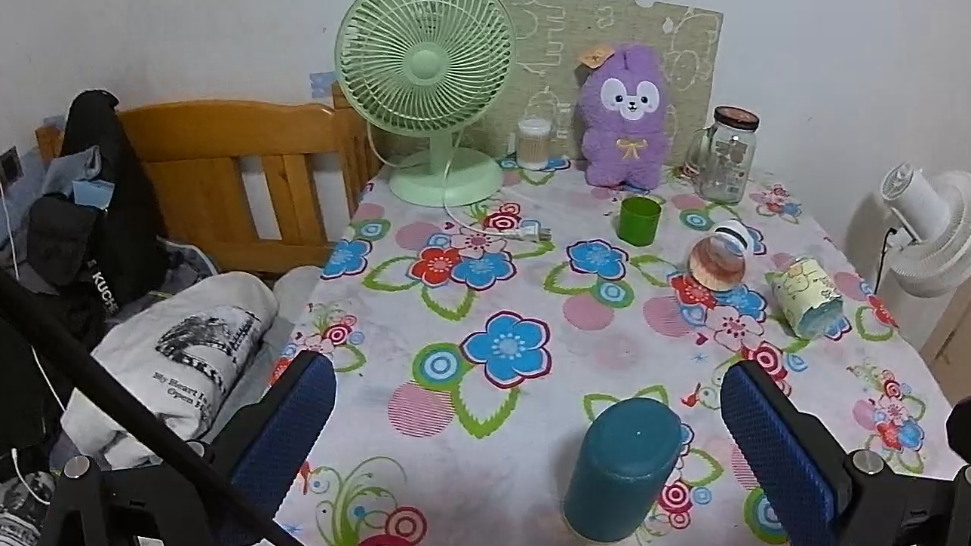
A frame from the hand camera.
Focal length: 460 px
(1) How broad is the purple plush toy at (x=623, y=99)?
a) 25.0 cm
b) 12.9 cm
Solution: b
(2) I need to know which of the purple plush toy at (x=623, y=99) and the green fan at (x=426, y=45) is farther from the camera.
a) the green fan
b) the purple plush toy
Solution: b
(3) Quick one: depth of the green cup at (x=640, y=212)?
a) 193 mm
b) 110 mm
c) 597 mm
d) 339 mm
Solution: c
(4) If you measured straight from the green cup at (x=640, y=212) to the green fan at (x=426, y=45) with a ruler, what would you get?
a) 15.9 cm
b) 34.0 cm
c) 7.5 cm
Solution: b
